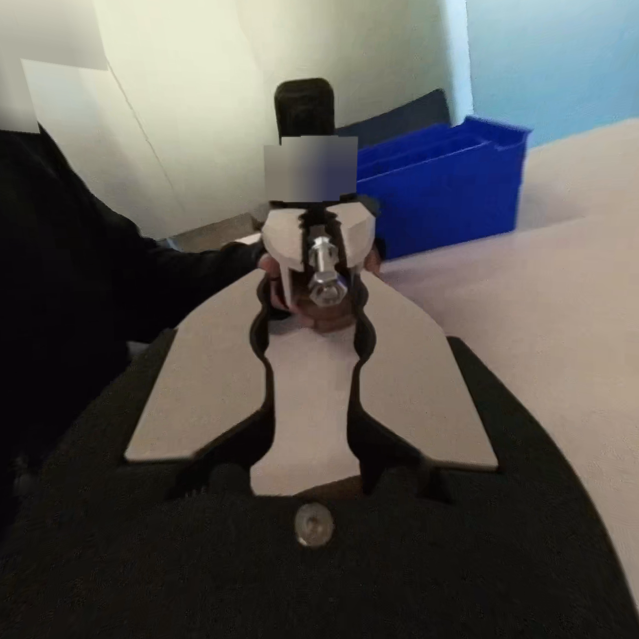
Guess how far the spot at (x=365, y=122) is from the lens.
~1.064 m.
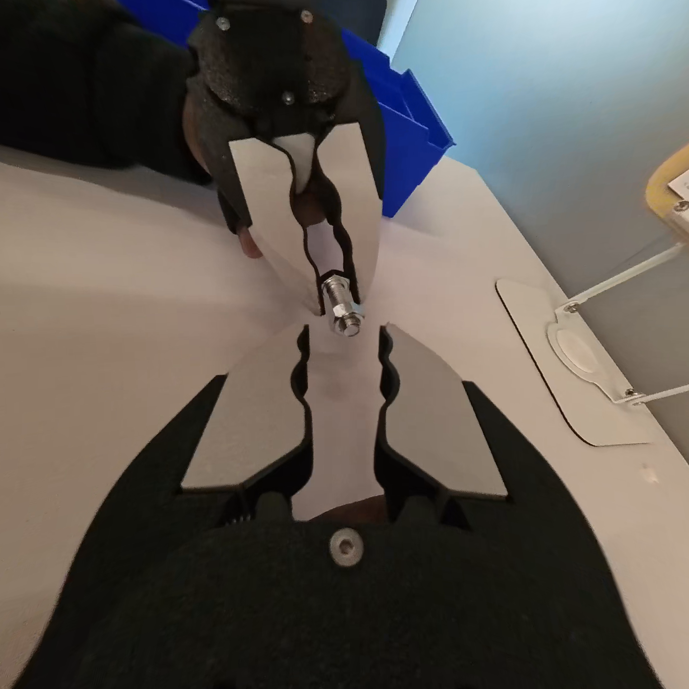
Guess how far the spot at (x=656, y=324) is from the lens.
~0.381 m.
